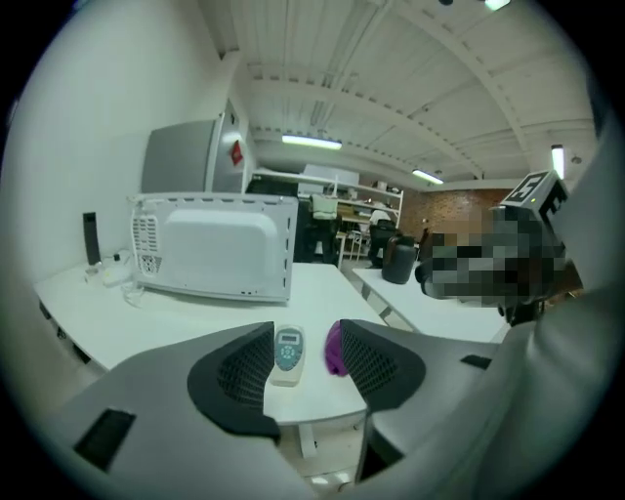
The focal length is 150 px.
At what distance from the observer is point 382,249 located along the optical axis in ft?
7.613

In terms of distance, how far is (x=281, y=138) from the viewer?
308.9cm

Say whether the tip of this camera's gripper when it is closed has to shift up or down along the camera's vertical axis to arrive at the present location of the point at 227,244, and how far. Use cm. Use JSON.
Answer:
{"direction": "up", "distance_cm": 6.0}

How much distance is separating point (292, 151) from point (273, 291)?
4.028 metres

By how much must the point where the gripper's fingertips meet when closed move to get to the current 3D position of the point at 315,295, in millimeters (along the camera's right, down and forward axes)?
(6, 91, 325)

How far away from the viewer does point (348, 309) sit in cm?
37.8

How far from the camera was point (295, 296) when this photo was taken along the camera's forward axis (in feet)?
1.367

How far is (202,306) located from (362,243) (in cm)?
371.3

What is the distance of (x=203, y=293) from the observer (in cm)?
30.7

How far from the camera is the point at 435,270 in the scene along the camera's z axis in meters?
0.159

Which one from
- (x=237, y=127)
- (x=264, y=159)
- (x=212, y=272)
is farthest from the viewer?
(x=264, y=159)

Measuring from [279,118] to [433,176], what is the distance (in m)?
4.038

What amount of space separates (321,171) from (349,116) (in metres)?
1.697

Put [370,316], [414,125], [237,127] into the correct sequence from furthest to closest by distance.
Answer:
1. [414,125]
2. [237,127]
3. [370,316]

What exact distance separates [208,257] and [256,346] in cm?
27.6

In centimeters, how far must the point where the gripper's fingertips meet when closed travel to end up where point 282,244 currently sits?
22.7

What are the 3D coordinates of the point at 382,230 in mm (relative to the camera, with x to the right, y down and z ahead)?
(1191, -289, 2331)

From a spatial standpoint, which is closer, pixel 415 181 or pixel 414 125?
pixel 414 125

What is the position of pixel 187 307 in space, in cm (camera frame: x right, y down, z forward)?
(-30.4, 14.5, 28.4)

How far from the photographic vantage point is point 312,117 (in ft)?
7.703

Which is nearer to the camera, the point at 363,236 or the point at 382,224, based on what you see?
the point at 382,224

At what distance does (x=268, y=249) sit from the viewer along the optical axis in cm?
28.9

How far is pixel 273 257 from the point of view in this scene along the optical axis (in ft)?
1.017

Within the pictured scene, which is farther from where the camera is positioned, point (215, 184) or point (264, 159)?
point (264, 159)

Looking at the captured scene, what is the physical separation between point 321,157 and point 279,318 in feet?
13.463

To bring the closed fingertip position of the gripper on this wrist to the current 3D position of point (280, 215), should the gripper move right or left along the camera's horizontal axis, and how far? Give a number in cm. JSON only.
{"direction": "left", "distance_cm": 7.2}

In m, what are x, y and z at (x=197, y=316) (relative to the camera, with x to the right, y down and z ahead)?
(-0.254, 0.154, 0.265)
